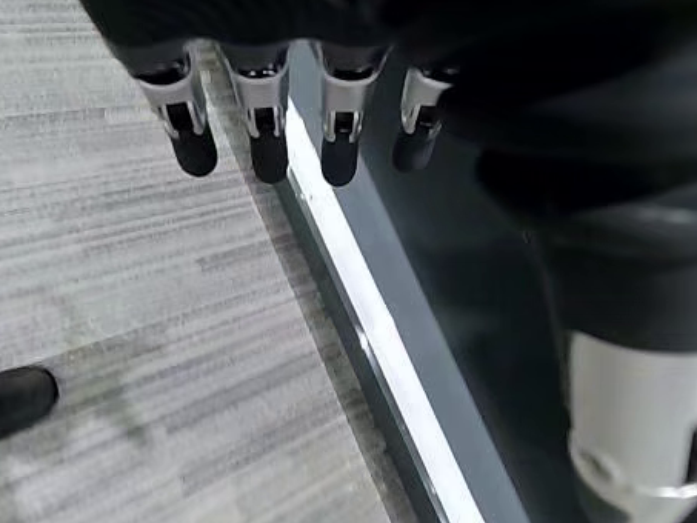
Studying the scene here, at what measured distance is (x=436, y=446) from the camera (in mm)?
547

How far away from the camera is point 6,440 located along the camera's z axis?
0.506m

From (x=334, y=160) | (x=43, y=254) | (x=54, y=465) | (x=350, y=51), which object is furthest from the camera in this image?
(x=43, y=254)

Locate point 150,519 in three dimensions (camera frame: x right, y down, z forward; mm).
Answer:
(-226, 295, 535)

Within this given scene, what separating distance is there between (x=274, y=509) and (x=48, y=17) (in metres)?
0.731

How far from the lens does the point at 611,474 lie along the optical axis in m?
0.060

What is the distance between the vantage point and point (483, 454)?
1.874 ft

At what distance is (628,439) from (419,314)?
54.3 centimetres

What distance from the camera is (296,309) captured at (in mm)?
695

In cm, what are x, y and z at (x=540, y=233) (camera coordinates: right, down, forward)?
(2.0, -0.3, 5.2)

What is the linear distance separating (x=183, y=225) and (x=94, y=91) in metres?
0.221

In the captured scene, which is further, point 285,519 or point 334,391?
point 334,391

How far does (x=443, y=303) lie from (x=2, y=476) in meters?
0.534

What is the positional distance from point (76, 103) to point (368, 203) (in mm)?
417

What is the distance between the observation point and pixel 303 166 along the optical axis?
0.597m

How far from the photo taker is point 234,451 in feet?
1.956

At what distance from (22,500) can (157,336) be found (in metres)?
0.219

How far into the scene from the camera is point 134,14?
79 millimetres

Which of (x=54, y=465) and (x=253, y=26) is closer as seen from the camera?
(x=253, y=26)

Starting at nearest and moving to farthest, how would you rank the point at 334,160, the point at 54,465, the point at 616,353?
the point at 616,353 → the point at 334,160 → the point at 54,465

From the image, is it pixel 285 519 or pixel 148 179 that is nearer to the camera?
pixel 285 519

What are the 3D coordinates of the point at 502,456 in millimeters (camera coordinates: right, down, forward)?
(188, 238, 584)

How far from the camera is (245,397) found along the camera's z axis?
62.4 centimetres
